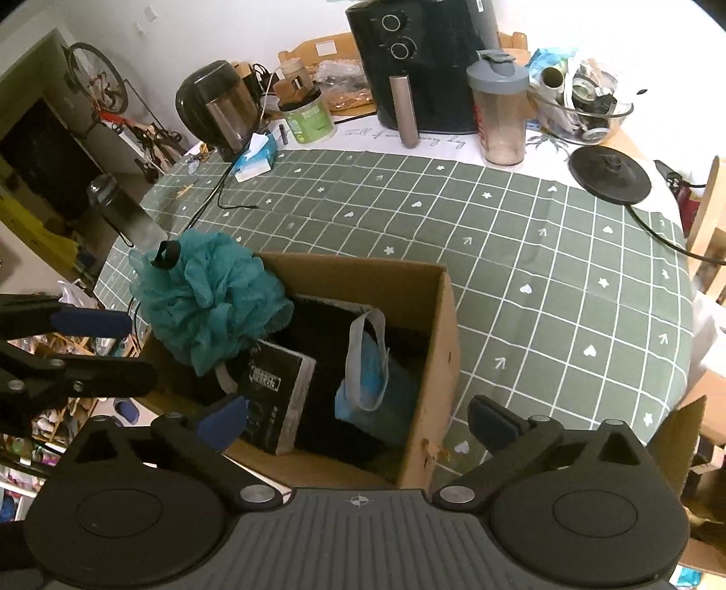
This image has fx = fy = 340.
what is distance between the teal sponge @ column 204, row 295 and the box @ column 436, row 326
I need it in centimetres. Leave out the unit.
14.9
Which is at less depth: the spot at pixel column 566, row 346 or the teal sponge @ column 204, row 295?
teal sponge @ column 204, row 295
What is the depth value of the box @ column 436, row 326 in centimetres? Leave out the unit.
19.2
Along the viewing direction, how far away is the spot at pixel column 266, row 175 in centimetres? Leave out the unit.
64.8
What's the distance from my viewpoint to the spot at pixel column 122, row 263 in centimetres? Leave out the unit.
69.1
